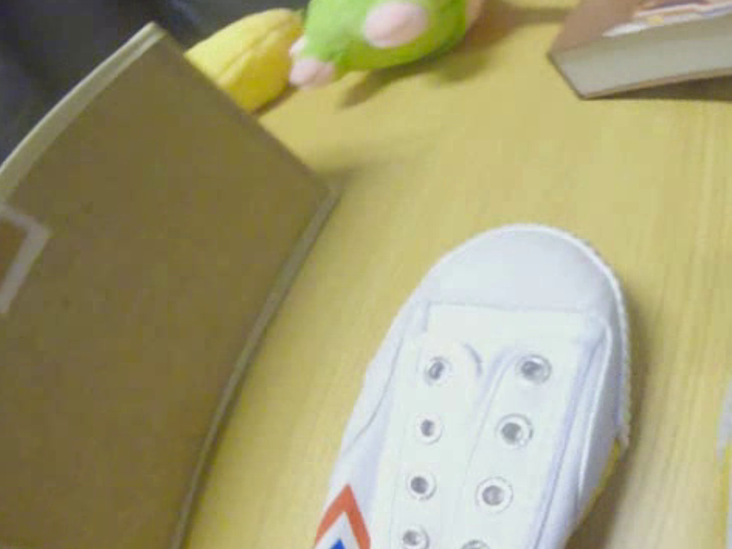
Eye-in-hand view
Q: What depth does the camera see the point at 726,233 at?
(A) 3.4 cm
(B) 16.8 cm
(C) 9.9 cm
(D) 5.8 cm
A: B
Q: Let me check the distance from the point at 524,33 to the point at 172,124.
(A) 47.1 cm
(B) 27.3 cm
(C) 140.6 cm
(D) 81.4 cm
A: B
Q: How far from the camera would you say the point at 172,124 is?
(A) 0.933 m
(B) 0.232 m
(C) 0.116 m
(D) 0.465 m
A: B
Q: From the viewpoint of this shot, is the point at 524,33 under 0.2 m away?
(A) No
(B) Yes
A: A
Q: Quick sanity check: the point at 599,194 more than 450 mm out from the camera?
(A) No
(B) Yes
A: A
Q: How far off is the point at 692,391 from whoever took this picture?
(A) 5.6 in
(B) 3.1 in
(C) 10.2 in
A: A
